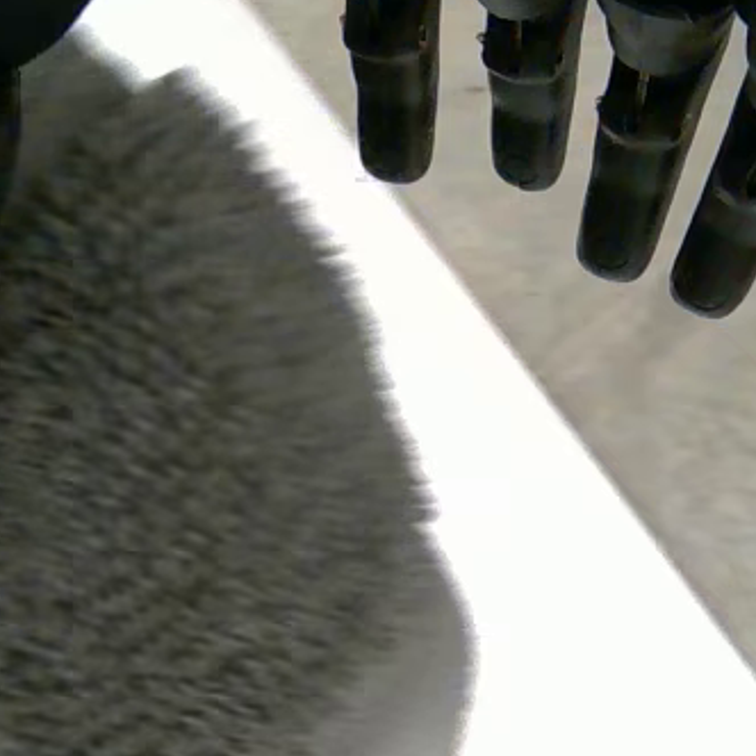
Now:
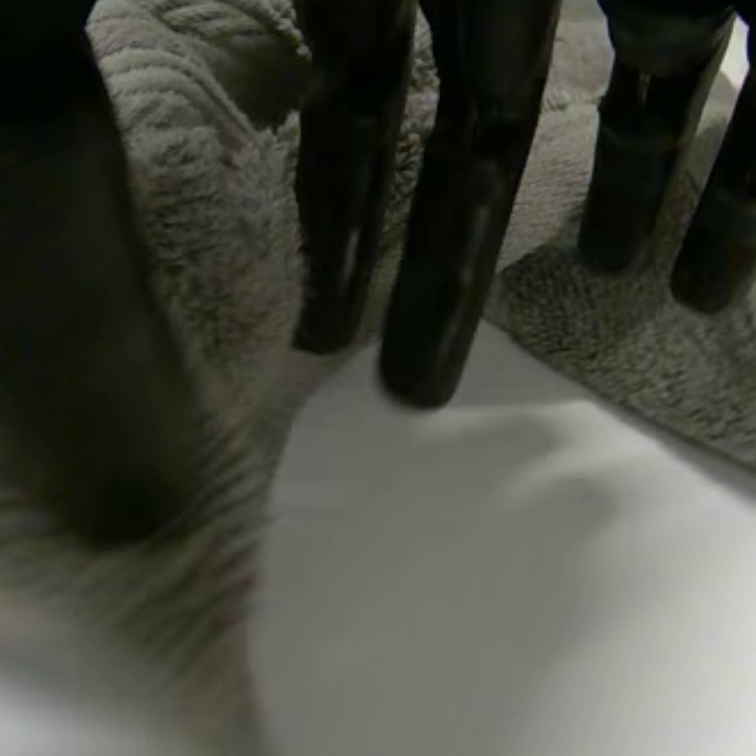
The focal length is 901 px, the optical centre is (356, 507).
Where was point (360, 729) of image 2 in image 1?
out of view
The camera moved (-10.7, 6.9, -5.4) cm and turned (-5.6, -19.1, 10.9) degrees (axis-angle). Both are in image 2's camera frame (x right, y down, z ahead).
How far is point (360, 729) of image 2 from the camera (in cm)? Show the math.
Same point in image 1: out of view, so can't triangulate
Estimated depth ≈ 14.3 cm
